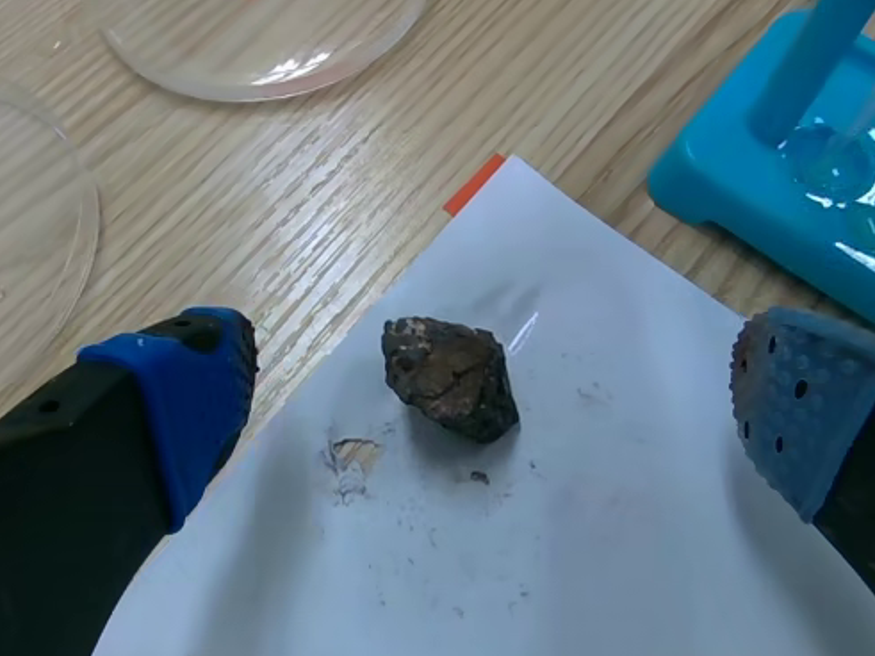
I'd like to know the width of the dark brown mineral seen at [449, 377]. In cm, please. about 2.4cm
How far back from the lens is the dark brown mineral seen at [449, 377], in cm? about 11.9cm
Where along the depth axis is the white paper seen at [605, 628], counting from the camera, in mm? about 122mm
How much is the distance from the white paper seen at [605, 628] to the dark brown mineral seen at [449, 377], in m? about 0.052m
